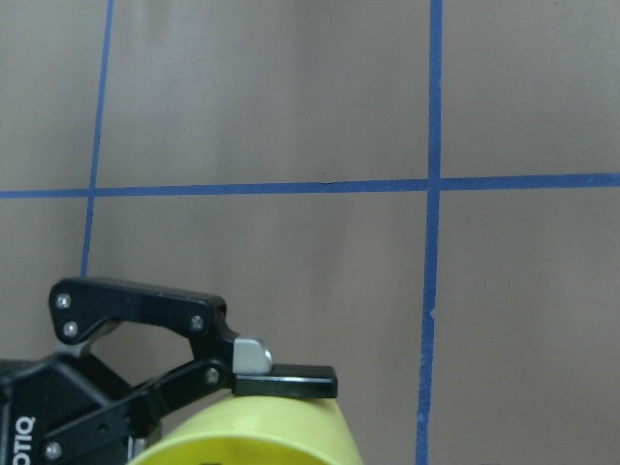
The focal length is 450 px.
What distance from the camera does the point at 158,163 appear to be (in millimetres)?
491

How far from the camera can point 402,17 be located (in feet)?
1.280

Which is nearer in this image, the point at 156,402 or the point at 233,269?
the point at 156,402

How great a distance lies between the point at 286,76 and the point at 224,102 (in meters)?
0.073

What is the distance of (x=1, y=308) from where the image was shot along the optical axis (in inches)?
22.84

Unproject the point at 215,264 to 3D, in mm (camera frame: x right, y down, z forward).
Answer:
(-94, 34, 446)

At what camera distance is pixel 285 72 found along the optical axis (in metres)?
0.435

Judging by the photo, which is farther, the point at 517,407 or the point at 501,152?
the point at 501,152

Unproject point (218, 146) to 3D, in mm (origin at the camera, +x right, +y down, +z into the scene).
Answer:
(-94, -87, 459)

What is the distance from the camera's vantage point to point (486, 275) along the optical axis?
1.121ft

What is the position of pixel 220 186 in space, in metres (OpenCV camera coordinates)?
(-0.091, -0.045, 0.452)

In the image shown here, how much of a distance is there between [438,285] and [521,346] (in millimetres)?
73

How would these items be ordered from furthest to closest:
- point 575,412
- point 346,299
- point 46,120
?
point 46,120 > point 346,299 > point 575,412

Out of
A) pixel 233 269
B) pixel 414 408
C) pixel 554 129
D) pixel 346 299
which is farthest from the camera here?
pixel 233 269

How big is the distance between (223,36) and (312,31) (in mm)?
105

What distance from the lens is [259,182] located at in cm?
43.5

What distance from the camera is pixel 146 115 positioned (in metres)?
0.506

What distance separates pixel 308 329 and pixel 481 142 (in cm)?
21.4

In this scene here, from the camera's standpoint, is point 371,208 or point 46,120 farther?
point 46,120

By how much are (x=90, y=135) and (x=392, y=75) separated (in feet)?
1.218

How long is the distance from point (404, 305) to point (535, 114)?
7.02 inches

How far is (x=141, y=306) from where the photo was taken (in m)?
0.173

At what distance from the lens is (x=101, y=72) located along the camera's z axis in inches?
21.44
